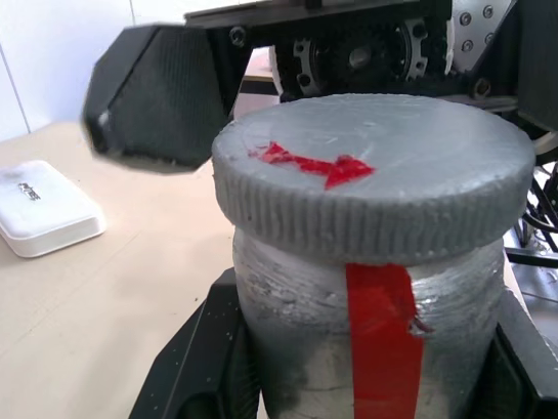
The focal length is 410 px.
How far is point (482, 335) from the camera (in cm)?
6.2
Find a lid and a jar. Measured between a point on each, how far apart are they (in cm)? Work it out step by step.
Lid: pixel (376, 174), depth ~ 5.4 cm
Jar: pixel (367, 360), depth ~ 5.8 cm
Offset in the image plane ~ 2.6 cm
Depth offset = 5.8 - 5.4 = 0.4 cm
Total distance = sqrt(offset in the image plane**2 + depth offset**2) = sqrt(2.6**2 + 0.4**2) = 2.6 cm
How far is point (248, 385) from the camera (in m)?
0.07
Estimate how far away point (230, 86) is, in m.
0.11
